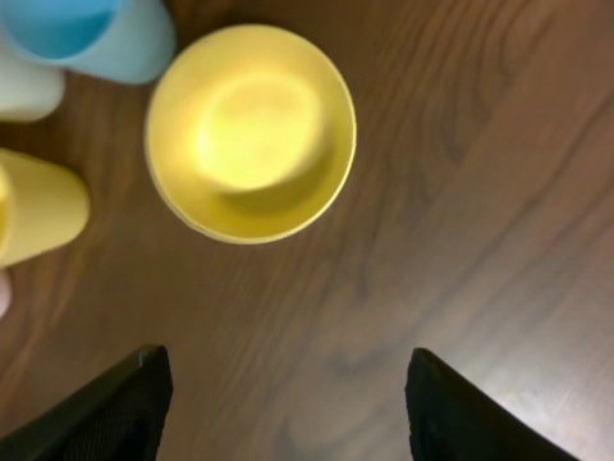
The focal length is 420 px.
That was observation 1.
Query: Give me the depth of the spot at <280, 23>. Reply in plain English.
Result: The spot at <280, 23> is at a depth of 26.4 cm.
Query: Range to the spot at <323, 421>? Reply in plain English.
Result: The image puts the spot at <323, 421> at a depth of 28.3 cm.
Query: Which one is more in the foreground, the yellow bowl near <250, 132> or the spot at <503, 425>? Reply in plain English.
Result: Comparing the yellow bowl near <250, 132> with the spot at <503, 425>, the nearer to the camera is the spot at <503, 425>.
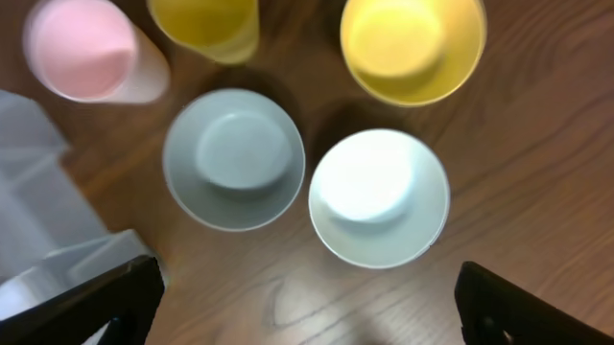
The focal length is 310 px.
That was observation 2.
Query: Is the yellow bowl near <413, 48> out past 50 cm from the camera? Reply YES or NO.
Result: NO
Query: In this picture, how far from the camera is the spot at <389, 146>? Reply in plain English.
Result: Measured from the camera, the spot at <389, 146> is 28.4 cm away.
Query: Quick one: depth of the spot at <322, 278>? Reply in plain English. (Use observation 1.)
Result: Relative to the camera, the spot at <322, 278> sits at a depth of 27.5 cm.
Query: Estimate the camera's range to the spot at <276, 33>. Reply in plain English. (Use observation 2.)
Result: The camera sees the spot at <276, 33> at a depth of 30.0 cm.
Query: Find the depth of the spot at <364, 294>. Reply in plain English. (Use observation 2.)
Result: The distance between the lens and the spot at <364, 294> is 31.8 cm.
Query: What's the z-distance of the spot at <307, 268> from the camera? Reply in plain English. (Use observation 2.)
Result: Measured from the camera, the spot at <307, 268> is 31.6 cm away.
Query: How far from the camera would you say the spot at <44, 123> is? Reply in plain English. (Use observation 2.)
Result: The estimated depth of the spot at <44, 123> from the camera is 30.4 cm.
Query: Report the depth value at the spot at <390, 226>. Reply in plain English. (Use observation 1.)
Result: The z-distance from the camera to the spot at <390, 226> is 26.7 cm.
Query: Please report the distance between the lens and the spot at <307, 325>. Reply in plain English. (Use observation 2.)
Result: Along the camera's viewing axis, the spot at <307, 325> is 32.0 cm out.
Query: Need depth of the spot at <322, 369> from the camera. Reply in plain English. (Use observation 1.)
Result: The spot at <322, 369> is at a depth of 28.0 cm.
